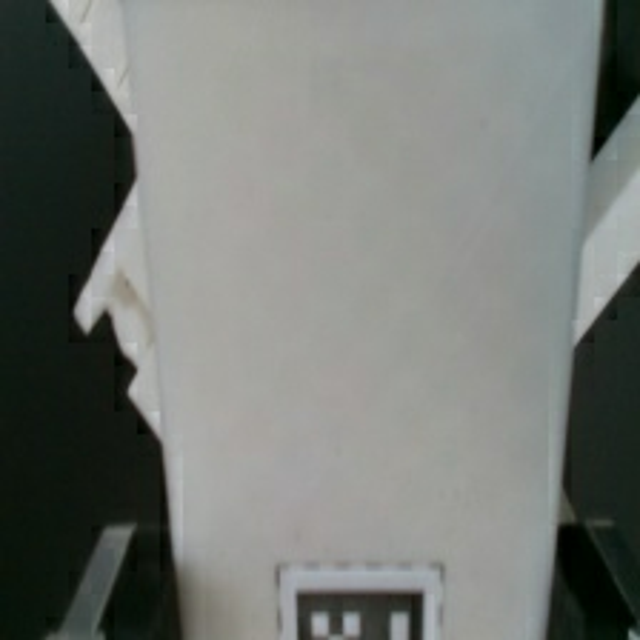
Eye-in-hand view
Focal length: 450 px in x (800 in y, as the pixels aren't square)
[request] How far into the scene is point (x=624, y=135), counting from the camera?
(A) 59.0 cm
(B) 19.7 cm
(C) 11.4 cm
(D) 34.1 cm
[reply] B
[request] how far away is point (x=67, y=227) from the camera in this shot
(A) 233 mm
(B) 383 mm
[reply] A
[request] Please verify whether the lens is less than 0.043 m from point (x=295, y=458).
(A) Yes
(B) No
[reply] B
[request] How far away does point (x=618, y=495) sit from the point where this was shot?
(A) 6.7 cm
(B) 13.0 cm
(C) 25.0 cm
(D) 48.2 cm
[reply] C
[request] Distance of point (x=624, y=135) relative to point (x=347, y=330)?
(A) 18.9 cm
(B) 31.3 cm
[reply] A
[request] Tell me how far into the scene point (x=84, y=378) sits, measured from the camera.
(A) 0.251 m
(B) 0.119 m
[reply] A
